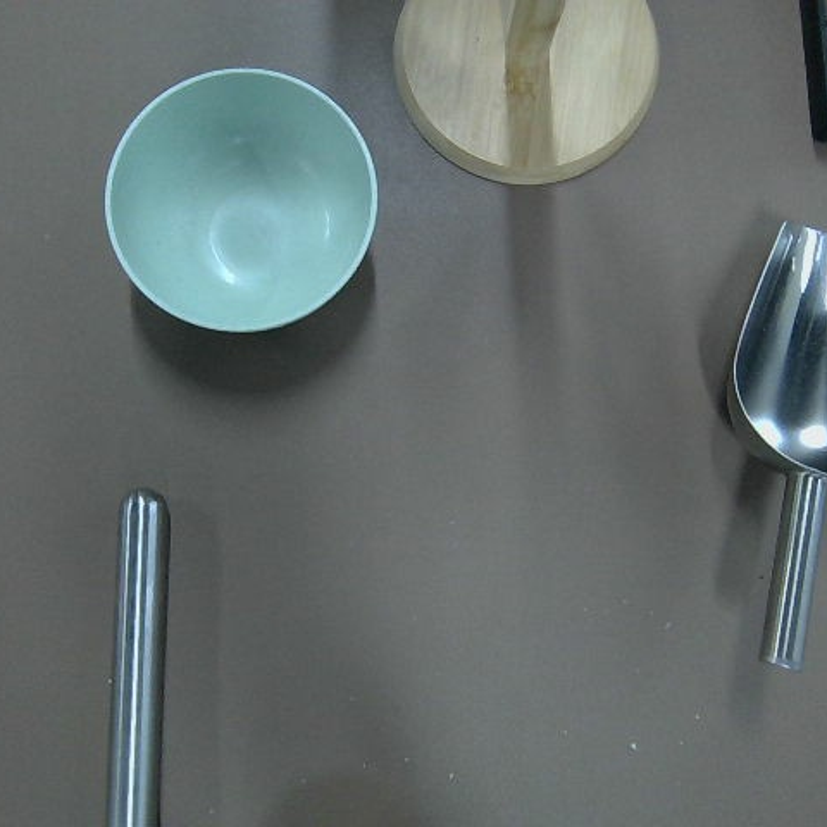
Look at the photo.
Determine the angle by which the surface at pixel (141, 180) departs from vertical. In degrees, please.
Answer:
Roughly 29°.
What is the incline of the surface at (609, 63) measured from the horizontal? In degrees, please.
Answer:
Roughly 2°.
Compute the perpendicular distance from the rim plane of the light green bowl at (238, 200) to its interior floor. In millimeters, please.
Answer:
Roughly 50 millimeters.
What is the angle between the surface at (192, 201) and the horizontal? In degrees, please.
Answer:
Roughly 41°.
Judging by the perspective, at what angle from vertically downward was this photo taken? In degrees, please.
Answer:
Roughly 6°.
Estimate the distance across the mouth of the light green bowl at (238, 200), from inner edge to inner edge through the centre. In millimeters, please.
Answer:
Roughly 126 millimeters.
